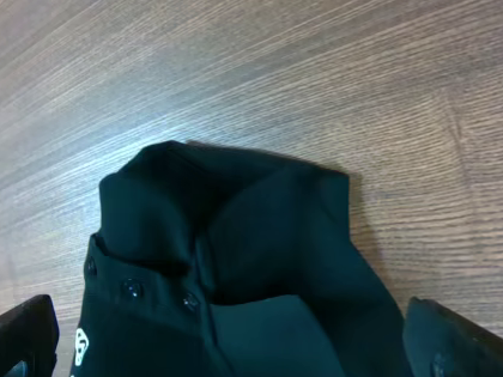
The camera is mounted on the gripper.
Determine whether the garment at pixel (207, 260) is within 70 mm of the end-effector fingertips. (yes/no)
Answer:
No.
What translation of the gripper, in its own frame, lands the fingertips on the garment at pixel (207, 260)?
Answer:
Left: 21 mm, down: 80 mm, forward: 127 mm.
